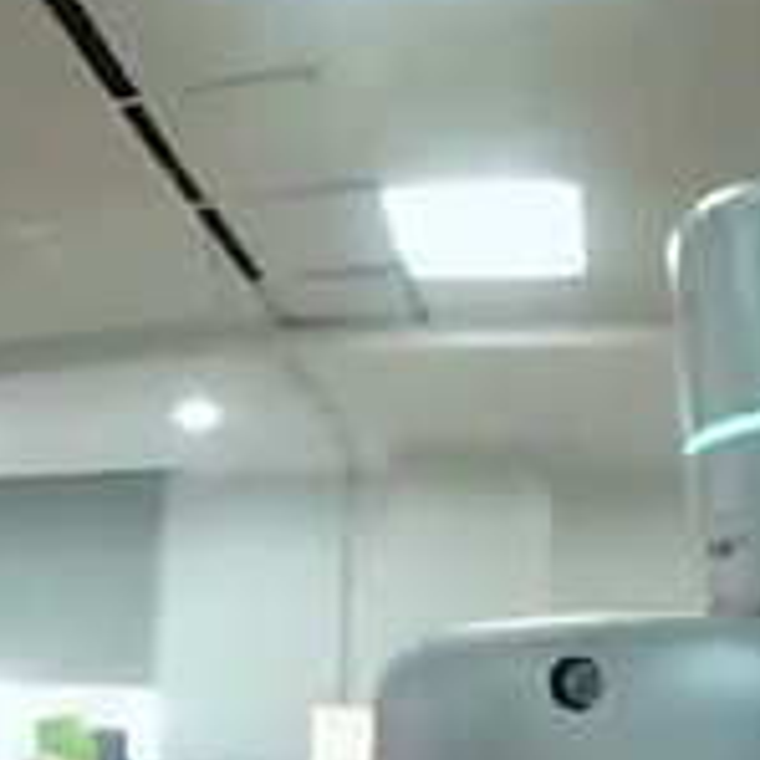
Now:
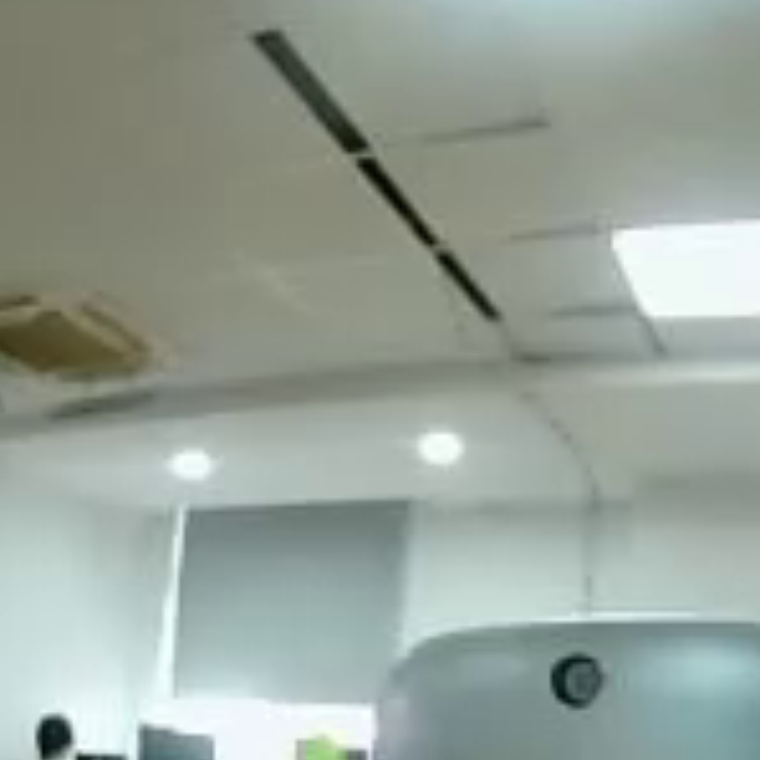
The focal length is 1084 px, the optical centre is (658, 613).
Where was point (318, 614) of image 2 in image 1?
[74, 591]
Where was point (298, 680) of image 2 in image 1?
[53, 660]
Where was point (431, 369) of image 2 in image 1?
[190, 333]
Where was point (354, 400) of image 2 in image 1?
[112, 365]
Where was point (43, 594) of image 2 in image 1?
out of view
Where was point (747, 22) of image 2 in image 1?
out of view
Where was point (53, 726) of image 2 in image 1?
out of view
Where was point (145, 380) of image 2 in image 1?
out of view
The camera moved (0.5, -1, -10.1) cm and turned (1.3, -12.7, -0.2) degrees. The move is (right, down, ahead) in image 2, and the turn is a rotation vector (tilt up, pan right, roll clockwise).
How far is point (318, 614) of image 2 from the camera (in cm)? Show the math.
Same point in image 1: (74, 591)
Lens distortion: too large to triangulate
Estimated depth ≈ 535.9 cm
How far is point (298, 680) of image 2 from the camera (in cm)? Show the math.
Same point in image 1: (53, 660)
Lens distortion: too large to triangulate
Estimated depth ≈ 529.6 cm
